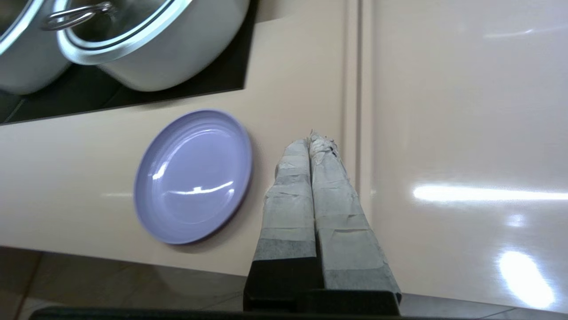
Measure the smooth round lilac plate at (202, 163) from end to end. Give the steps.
True size ~ 19.3 cm
Edge pixels: (151, 234), (235, 119)
Size in pixels = sqrt((235 - 151)**2 + (234 - 119)**2) = 142 px
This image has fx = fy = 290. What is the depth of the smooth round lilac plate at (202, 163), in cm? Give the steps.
Distance = focal length * true size / size in pixels = 290 * 19.3 / 142 = 39.4 cm
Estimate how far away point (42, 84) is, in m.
0.650
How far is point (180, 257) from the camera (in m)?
0.377
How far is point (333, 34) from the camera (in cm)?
41.1
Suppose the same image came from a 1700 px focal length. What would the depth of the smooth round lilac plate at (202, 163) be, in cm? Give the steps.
Distance = focal length * true size / size in pixels = 1700 * 19.3 / 142 = 231.1 cm
